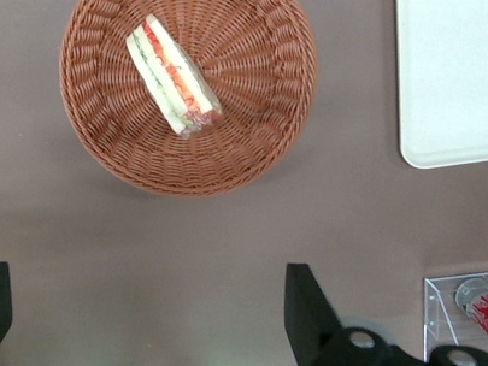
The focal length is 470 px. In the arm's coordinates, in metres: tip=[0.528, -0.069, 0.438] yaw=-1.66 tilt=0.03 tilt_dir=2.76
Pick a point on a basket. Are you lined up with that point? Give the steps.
Basket: at (237, 21)
Where the gripper would land: (175, 111)
Gap right in the picture ≈ 0.073 m
Gap up in the picture ≈ 0.090 m
Picture right, in the arm's axes = (cos(yaw), sin(yaw)) = (cos(-1.66), sin(-1.66)) = (-0.089, -0.996)
Picture up, in the arm's axes = (-sin(yaw), cos(yaw)) = (0.996, -0.089)
Move = gap right × picture right + gap up × picture up = 0.073 × (-0.089, -0.996) + 0.090 × (0.996, -0.089) = (0.083, -0.081) m
Target = tip + move = (0.528, -0.069) + (0.083, -0.081) = (0.611, -0.150) m
Length of the move = √(0.083² + (-0.081)²) = 0.116 m
Lined up (within 0.02 m)? 0.116 ≥ 0.02, so no
